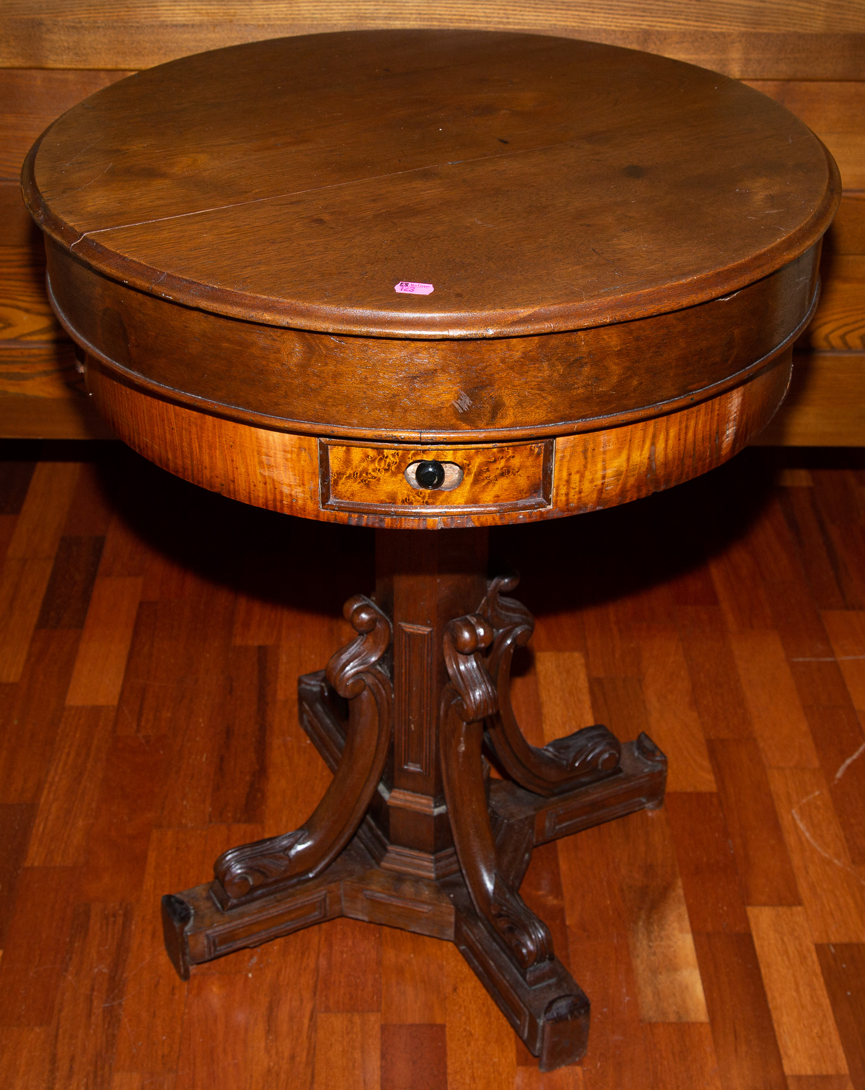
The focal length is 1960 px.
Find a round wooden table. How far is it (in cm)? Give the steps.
Position in the image: (436, 405)
Endpoints: (436, 38), (542, 1068)
Apparent size = sqrt((542 - 436)^2 + (1068 - 38)^2) = 1035 px
Physical size: about 81.3 cm
Distance from the camera = focal length * physical size / apparent size = 1960 * 81.3 / 1035 = 154.0 cm
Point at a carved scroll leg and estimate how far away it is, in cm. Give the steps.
Position in the image: (482, 883)
Endpoints: (450, 624), (544, 1069)
Apparent size = sqrt((544 - 450)^2 + (1069 - 624)^2) = 455 px
Physical size: about 41.7 cm
Distance from the camera = focal length * physical size / apparent size = 1960 * 41.7 / 455 = 179.6 cm
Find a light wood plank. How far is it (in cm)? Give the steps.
Position in the image: (796, 992)
Endpoints: (772, 907), (820, 1072)
Apparent size = sqrt((820 - 772)^2 + (1072 - 907)^2) = 172 px
Physical size: about 16.2 cm
Distance from the camera = focal length * physical size / apparent size = 1960 * 16.2 / 172 = 184.6 cm
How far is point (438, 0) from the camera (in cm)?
199.0
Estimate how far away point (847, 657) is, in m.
2.231
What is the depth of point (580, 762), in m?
1.972
